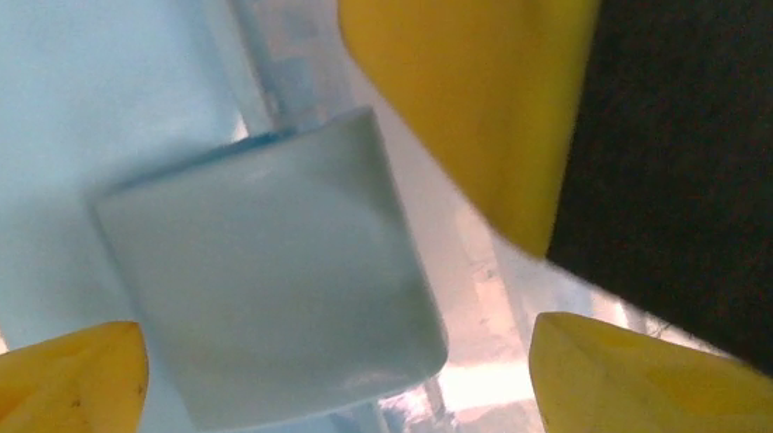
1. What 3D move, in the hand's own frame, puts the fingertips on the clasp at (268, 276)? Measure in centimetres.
left by 1.2; up by 1.2; forward by 0.3
